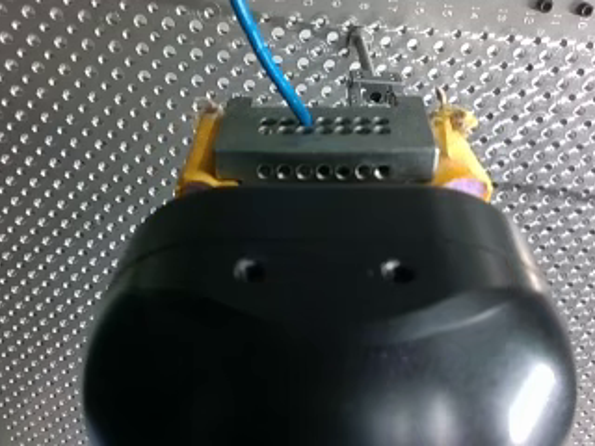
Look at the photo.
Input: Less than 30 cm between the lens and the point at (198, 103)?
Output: No
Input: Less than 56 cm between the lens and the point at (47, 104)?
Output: Yes
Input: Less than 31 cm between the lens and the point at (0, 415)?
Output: No
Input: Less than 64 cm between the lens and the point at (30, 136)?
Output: Yes
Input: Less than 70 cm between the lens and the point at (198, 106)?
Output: Yes
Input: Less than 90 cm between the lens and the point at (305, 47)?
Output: Yes
